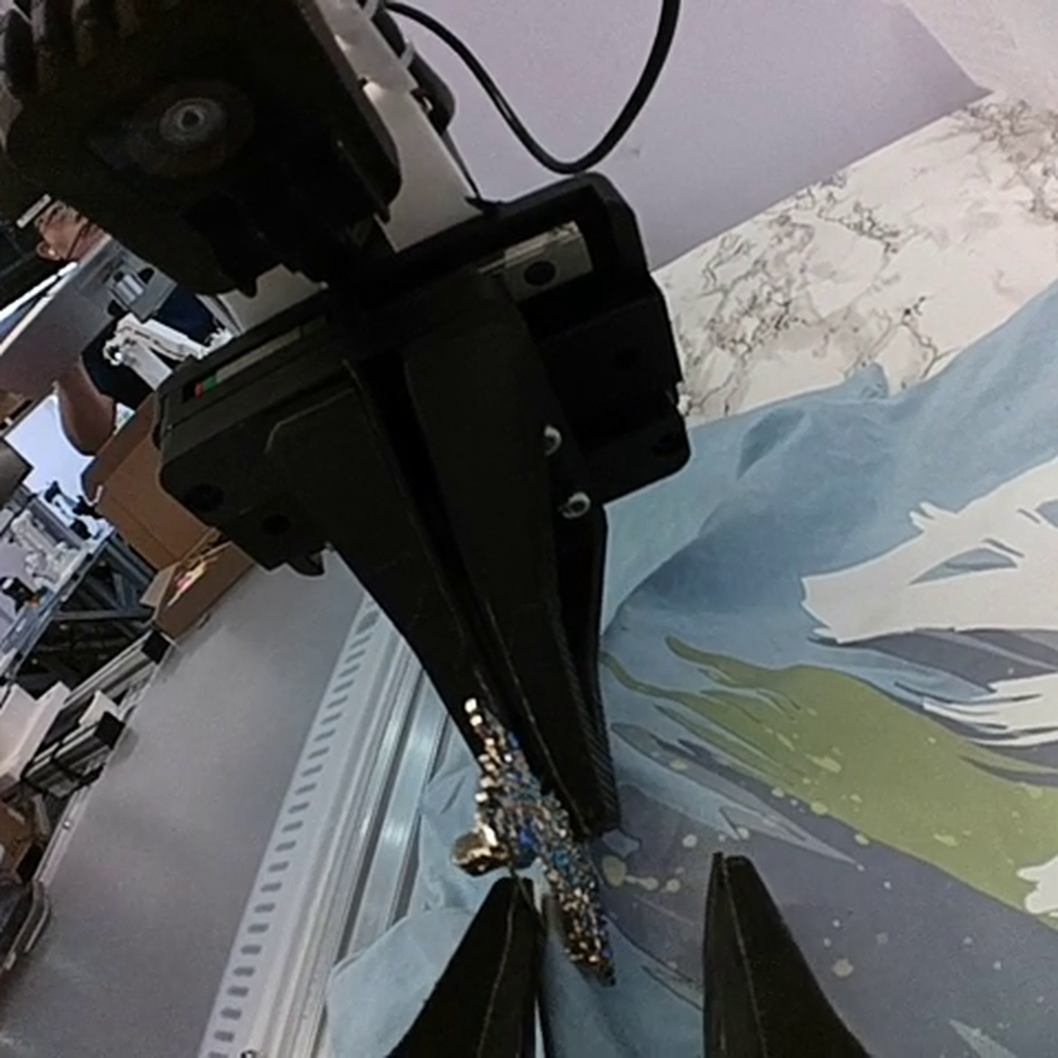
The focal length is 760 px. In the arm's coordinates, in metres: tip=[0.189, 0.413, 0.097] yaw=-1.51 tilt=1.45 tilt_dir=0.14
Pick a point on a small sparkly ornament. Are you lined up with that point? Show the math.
Small sparkly ornament: at (521, 825)
Where the gripper would land if lowered vertically: (816, 1035)
Gap right in the image ≈ 0.000 m
Gap up in the image ≈ 0.003 m
Image right, in the arm's axes = (cos(yaw), sin(yaw)) = (cos(-1.51), sin(-1.51)) = (0.061, -0.998)
Image up, in the arm's axes = (-sin(yaw), cos(yaw)) = (0.998, 0.061)
Move = gap right × image right + gap up × image up = 0.000 × (0.061, -0.998) + 0.003 × (0.998, 0.061) = (0.003, 0.000) m
Goal = tip + move = (0.189, 0.413) + (0.003, 0.000) = (0.192, 0.413) m
Length of the move = √(0.003² + 0.000²) = 0.003 m
Lined up (within 0.02 m)? 0.003 < 0.02, so yes
